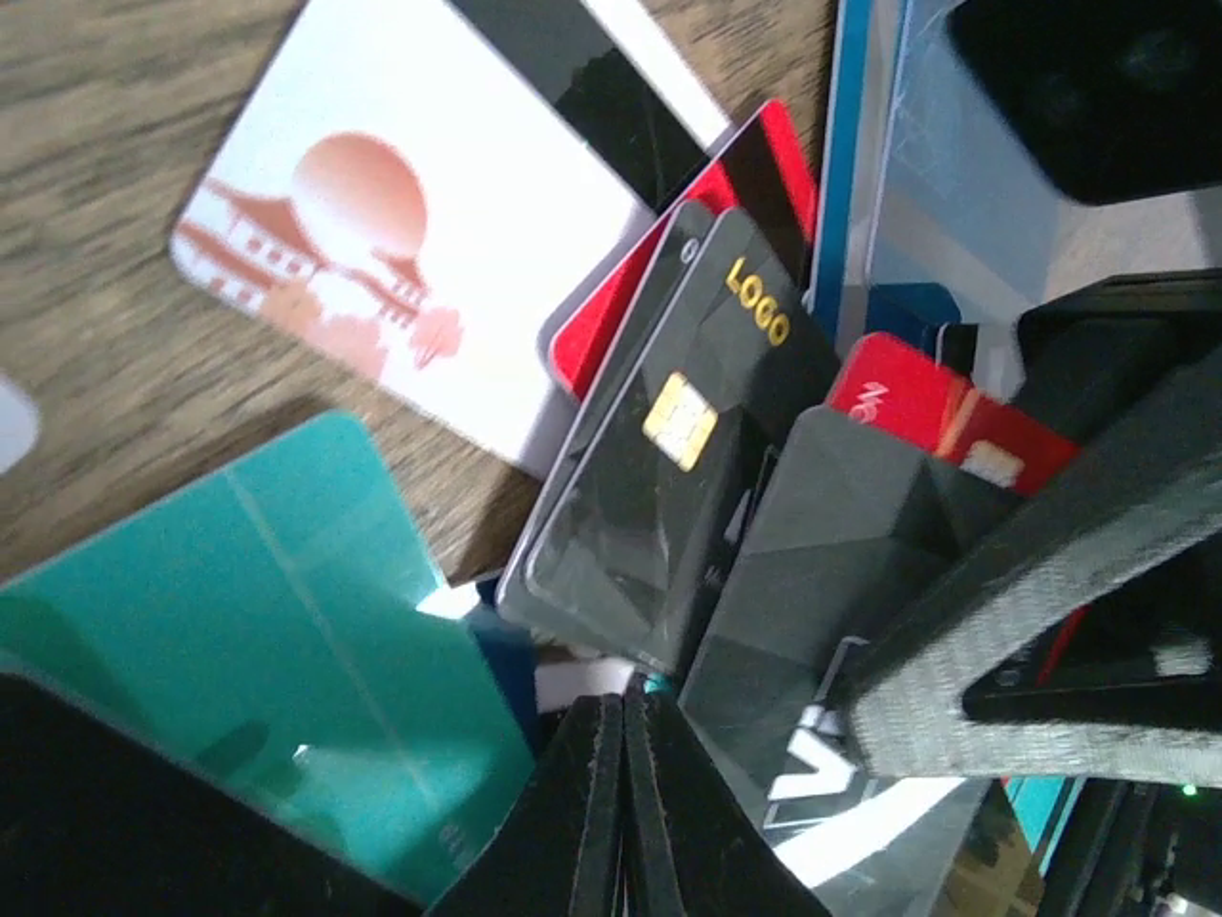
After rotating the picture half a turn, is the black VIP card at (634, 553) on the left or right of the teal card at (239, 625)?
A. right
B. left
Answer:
B.
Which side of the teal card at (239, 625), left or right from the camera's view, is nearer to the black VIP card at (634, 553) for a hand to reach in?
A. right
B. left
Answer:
A.
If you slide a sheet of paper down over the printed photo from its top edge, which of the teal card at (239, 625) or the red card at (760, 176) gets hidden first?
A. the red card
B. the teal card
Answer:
A.
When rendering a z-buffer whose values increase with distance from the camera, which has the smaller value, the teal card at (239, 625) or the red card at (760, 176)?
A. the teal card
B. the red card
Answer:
A.
